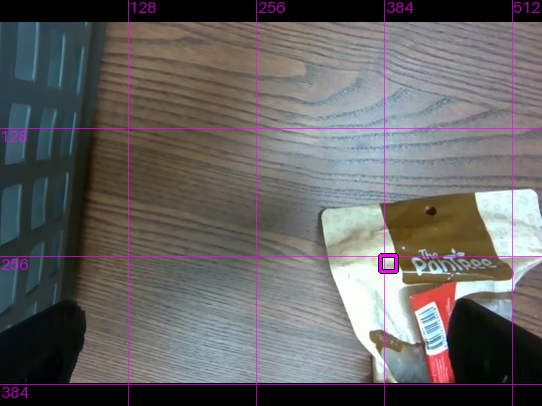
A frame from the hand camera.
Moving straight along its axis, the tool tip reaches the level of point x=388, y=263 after 0.114 metres.
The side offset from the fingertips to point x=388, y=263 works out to 0.091 metres right.
